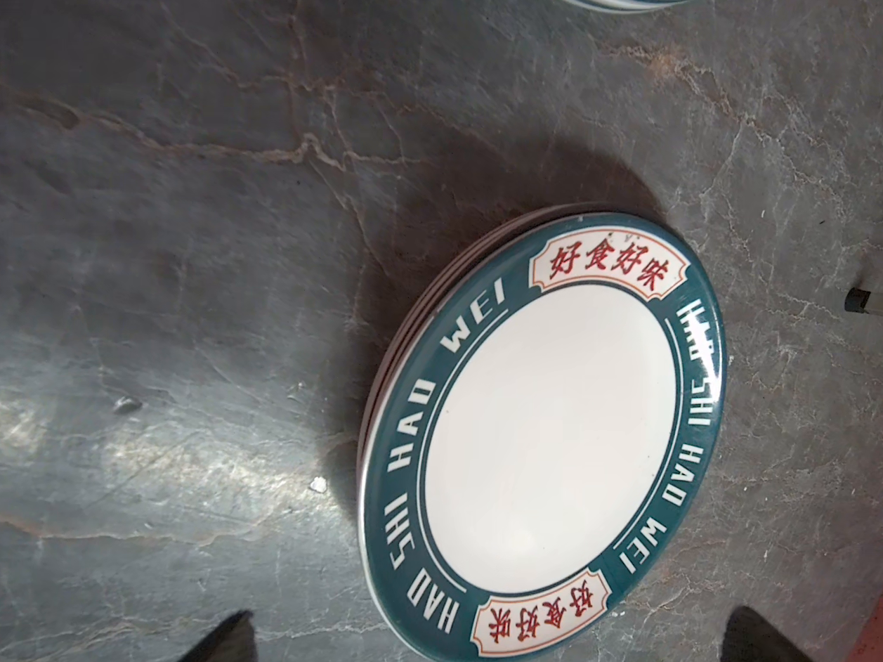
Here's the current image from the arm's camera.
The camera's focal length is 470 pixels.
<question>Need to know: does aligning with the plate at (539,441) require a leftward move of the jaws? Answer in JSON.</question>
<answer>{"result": false}</answer>
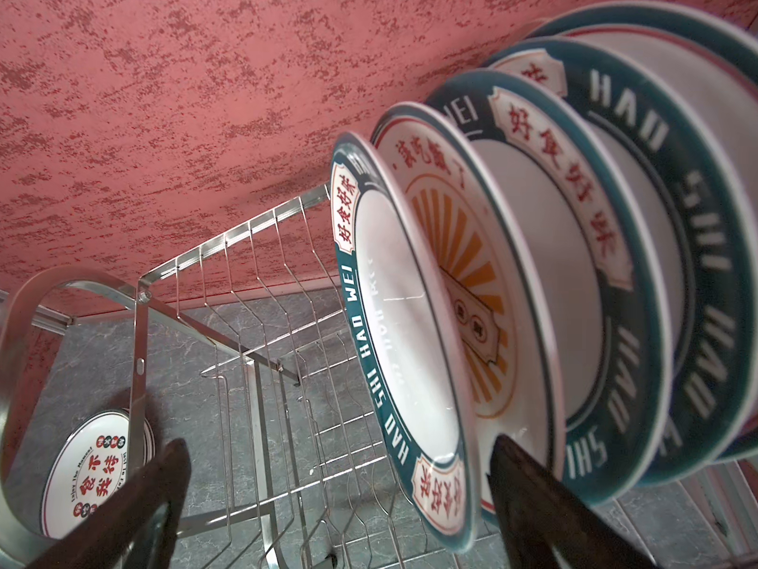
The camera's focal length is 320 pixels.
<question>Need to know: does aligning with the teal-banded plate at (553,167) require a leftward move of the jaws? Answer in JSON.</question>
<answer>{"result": false}</answer>
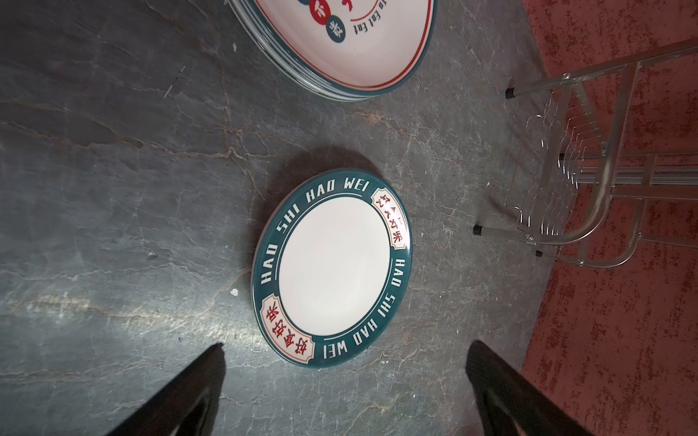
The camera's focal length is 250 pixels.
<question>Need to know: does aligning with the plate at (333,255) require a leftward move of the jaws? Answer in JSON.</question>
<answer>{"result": true}</answer>
